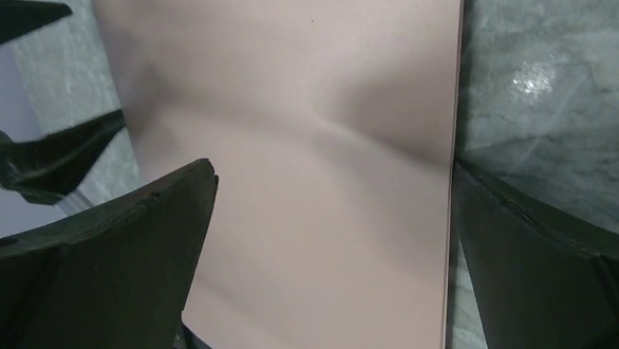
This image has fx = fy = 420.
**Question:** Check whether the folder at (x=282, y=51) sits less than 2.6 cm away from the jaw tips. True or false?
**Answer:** false

